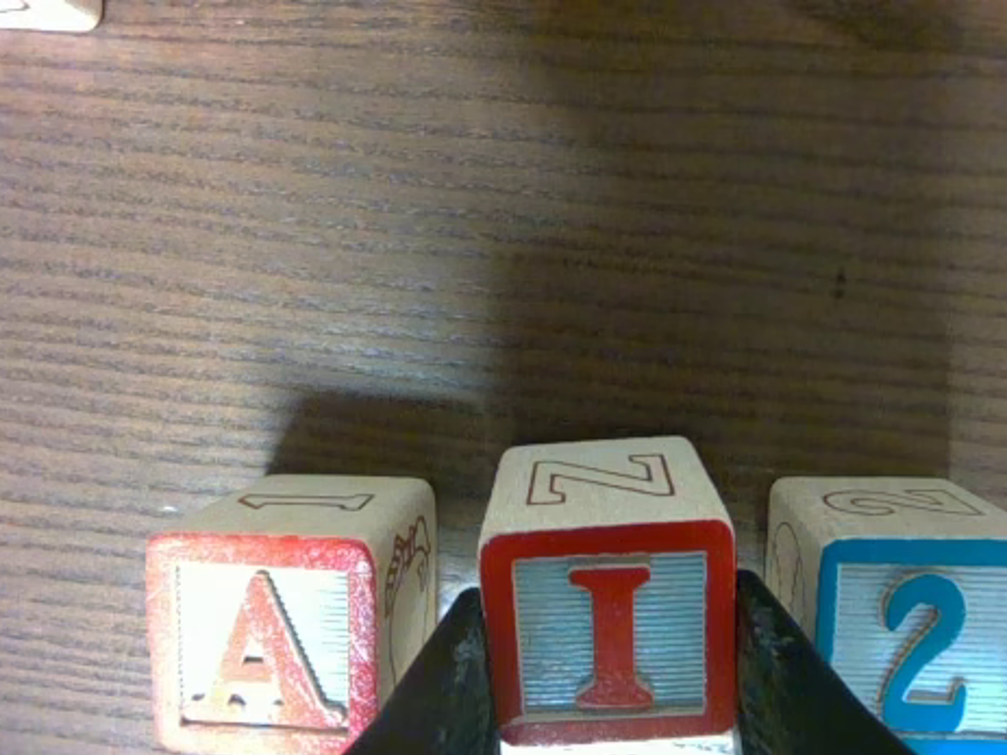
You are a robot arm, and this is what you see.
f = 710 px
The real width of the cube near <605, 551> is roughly 3 cm.
